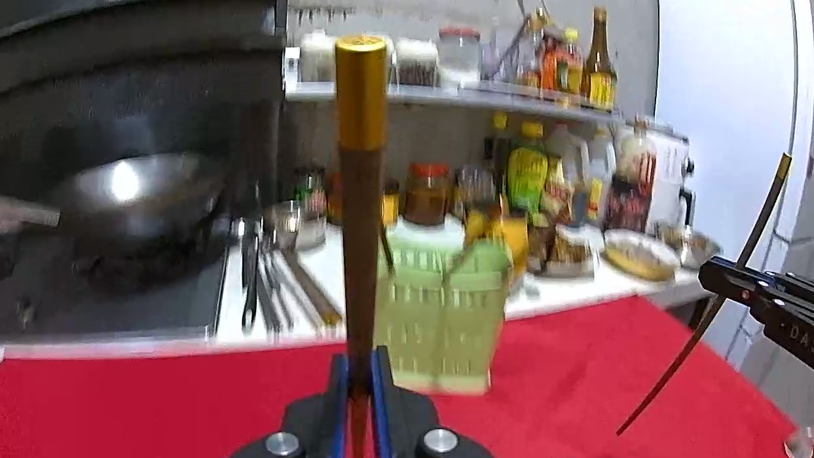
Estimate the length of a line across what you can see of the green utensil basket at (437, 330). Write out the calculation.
Physical size: about 15.0 cm
Edge pixels: (438, 390), (445, 250)
Size in the image = sqrt((445 - 438)^2 + (390 - 250)^2) = 140 px
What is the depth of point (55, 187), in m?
0.579
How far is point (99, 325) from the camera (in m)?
0.460
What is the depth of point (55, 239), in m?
0.721
